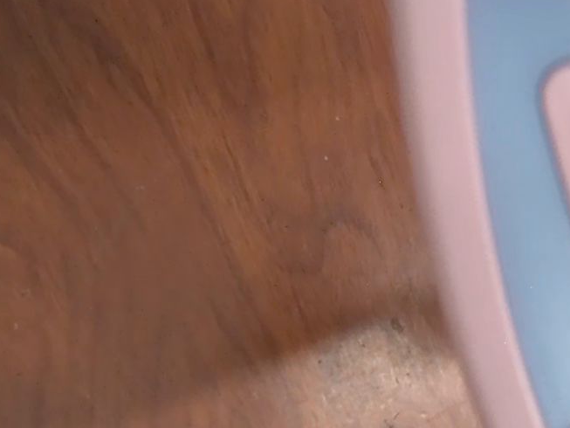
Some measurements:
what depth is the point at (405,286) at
From where the picture was taken, the point at (405,286) is about 180 mm away.
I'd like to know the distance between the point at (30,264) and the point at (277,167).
The actual distance between the point at (30,264) and the point at (277,167) is close to 64 mm.
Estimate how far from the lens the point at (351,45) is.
The distance between the camera and the point at (351,45) comes out to 163 mm.
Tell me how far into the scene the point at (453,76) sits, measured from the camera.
The distance between the camera and the point at (453,76) comes out to 54 mm.
